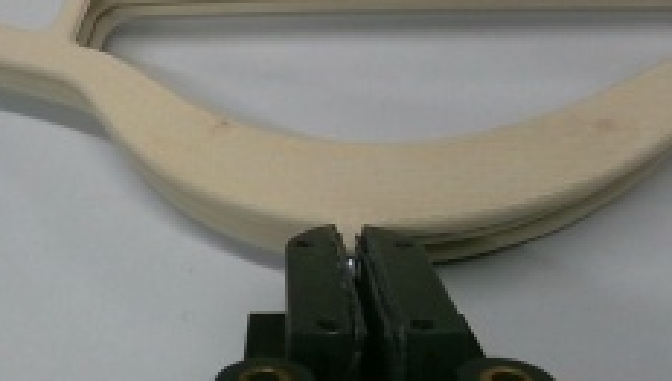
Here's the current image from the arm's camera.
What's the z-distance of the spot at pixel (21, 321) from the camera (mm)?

about 126 mm

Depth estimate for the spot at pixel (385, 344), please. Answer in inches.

about 2.8 in

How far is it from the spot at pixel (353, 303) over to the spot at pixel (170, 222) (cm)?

about 6.8 cm

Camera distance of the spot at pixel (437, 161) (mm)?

about 102 mm

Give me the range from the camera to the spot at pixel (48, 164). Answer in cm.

about 14.8 cm

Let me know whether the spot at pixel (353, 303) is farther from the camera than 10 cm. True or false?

false

